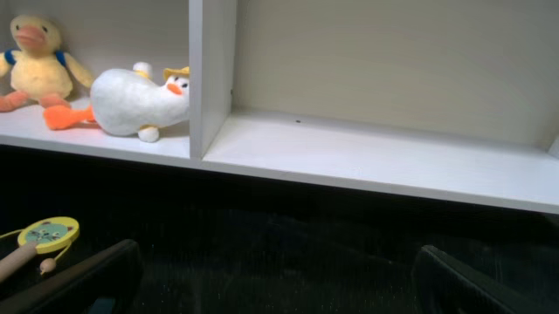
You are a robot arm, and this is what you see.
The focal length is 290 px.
**Question:** offset fingertips→the yellow plush duck at x=39, y=64, gripper frame, all three axes
A) left 317 millimetres; up 7 millimetres; forward 306 millimetres
B) right 317 millimetres; up 7 millimetres; forward 306 millimetres
**Answer:** A) left 317 millimetres; up 7 millimetres; forward 306 millimetres

**Question:** Teleop check — nudging the hand 100 millimetres forward, would it still be short of the white plush duck at x=136, y=107?
A) No
B) Yes
**Answer:** B) Yes

**Question:** How far is the rattle beyond where the jaws currently end, along the gripper axis?
A) 215 millimetres
B) 301 millimetres
C) 153 millimetres
D) 421 millimetres
**Answer:** C) 153 millimetres

**Question:** how far sideways is the white plush duck at x=136, y=107 from the tool tip
A) right 164 millimetres
B) left 164 millimetres
**Answer:** B) left 164 millimetres

